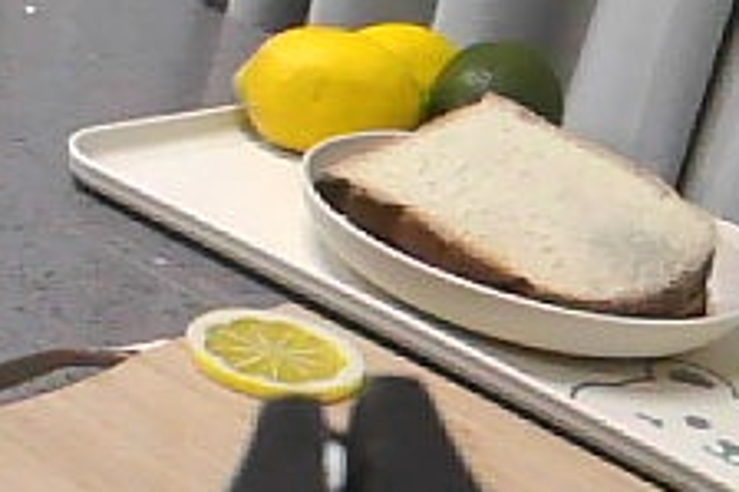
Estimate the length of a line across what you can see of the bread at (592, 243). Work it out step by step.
Actual size ≈ 14.1 cm
Edge pixels: (390, 142), (703, 299)
Size in the image = √((703 - 390)² + (299 - 142)²) = 350 px
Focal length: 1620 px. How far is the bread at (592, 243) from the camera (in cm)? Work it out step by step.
Depth = focal length × actual size / size in the image = 1620 × 14.1 / 350 = 65.3 cm
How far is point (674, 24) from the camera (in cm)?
84.8
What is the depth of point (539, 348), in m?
0.615
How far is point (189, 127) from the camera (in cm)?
76.0
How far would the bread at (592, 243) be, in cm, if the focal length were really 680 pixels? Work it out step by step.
Depth = focal length × actual size / size in the image = 680 × 14.1 / 350 = 27.4 cm
